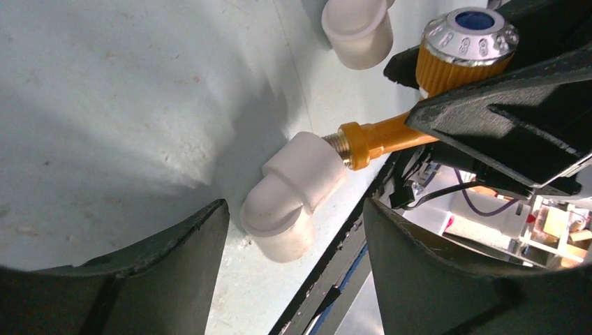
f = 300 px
Distance from the fingertips to the white elbow fitting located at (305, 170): 1.8 centimeters.
